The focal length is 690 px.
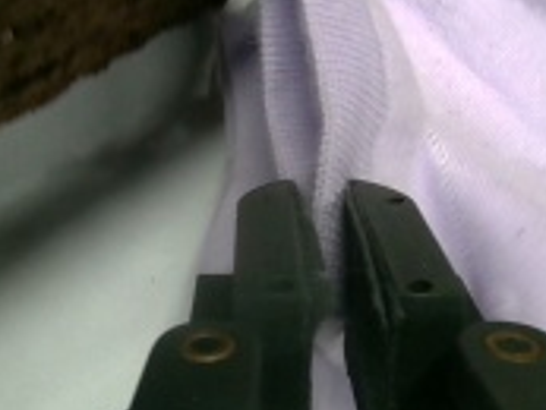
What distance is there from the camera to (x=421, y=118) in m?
0.134

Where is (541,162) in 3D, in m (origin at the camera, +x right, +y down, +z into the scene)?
(0.063, -0.010, 0.162)

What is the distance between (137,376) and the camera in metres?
0.129

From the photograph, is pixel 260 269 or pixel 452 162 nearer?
pixel 260 269

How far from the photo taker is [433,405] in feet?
0.249

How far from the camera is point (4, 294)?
126 mm

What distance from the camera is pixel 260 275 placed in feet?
0.258

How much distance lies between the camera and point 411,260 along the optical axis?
82 mm

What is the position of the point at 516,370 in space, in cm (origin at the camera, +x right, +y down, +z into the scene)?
(2.3, 1.6, 6.6)

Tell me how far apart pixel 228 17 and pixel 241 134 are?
0.033 m

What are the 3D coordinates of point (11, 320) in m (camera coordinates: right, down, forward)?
(-0.048, 0.021, 0.125)

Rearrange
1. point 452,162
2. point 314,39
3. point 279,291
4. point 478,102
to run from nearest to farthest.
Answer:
point 279,291
point 314,39
point 452,162
point 478,102

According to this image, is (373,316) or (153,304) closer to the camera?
(373,316)

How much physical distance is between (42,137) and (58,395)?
0.051 m

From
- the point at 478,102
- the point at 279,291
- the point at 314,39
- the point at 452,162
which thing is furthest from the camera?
the point at 478,102

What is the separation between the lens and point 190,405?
60 mm

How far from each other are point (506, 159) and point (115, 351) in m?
0.094

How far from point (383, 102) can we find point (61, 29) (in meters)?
0.058

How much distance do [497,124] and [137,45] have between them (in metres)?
0.082

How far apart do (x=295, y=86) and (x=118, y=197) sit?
49 millimetres

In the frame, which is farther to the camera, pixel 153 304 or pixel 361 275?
pixel 153 304

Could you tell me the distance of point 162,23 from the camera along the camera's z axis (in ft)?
0.482

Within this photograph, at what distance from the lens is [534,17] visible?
16.4 centimetres
